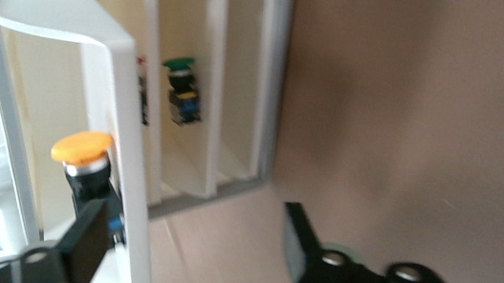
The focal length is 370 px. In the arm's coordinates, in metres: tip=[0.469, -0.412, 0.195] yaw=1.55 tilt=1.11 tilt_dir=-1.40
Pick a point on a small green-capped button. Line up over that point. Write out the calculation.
Small green-capped button: at (182, 89)
Going straight down, the gripper lands at: (464, 141)
Offset right in the picture ~ -0.269 m
Offset up in the picture ~ -0.014 m (measured parallel to the ground, though from here the point appears above the landing spot)
Picture right, in the arm's axes = (cos(yaw), sin(yaw)) = (cos(1.55), sin(1.55)) = (0.021, 1.000)
Picture up, in the arm's axes = (-sin(yaw), cos(yaw)) = (-1.000, 0.021)
Move = offset right * picture right + offset up * picture up = -0.269 * (0.021, 1.000) + (-0.014) * (-1.000, 0.021) = (0.008, -0.269) m
Goal = tip + move = (0.469, -0.412) + (0.008, -0.269) = (0.477, -0.681) m
Distance to move = sqrt(0.008**2 + (-0.269)**2) = 0.269 m
Lined up already (within 0.02 m)? 0.269 >= 0.02, so no
